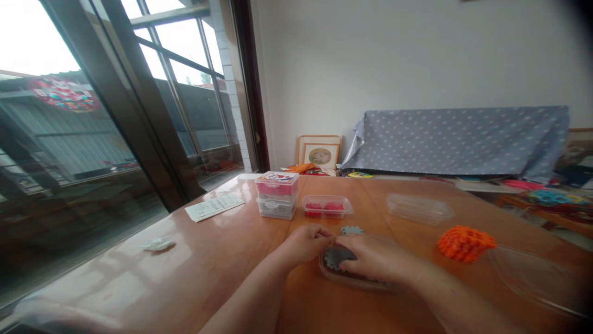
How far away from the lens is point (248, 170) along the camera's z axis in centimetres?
173.3

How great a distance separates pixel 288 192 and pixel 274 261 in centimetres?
22.4

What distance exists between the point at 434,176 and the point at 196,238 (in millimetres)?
2089

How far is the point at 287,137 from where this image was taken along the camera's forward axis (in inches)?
68.63

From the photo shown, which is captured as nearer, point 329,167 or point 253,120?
point 253,120

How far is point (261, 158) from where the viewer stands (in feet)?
5.223

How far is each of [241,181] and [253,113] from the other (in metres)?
0.936

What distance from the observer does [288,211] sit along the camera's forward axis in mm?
473

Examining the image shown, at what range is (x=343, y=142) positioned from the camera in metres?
1.586

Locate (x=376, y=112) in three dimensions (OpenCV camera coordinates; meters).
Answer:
(0.637, -0.634, 1.204)

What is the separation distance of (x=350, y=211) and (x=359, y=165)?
3.605 feet

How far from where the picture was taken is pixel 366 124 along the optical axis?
4.070 ft

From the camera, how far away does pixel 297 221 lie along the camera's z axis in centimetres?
50.3

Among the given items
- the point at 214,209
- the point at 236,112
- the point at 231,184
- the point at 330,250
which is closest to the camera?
the point at 330,250

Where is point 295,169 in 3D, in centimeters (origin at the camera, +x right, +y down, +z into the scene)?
(-2.4, -2.5, 157.4)

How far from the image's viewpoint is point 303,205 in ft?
1.699

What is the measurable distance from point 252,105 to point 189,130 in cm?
170.7

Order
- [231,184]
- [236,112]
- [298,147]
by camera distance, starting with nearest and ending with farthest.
[231,184] < [236,112] < [298,147]

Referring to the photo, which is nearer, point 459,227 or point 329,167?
point 459,227

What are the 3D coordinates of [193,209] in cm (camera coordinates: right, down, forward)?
(-39.4, 19.0, 56.0)

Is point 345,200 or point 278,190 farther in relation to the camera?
point 345,200

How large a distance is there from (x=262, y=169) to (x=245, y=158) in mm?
256

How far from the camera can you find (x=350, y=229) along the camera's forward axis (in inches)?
16.47
